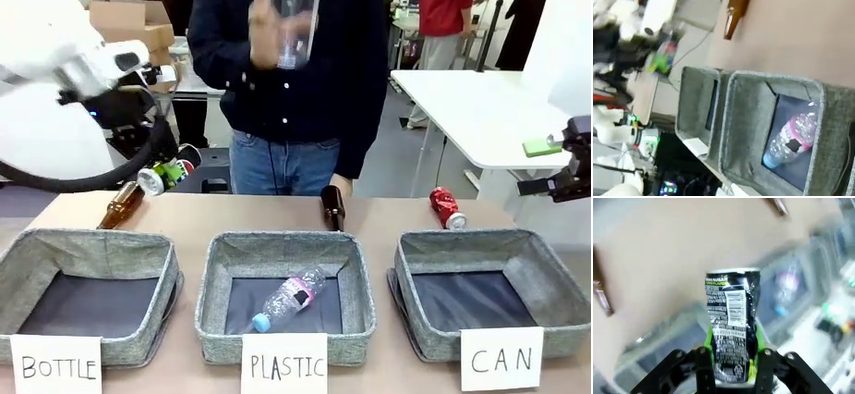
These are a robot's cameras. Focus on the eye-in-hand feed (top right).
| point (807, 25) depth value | 63.4 cm |
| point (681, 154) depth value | 226.7 cm |
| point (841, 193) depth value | 44.2 cm |
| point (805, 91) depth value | 57.0 cm |
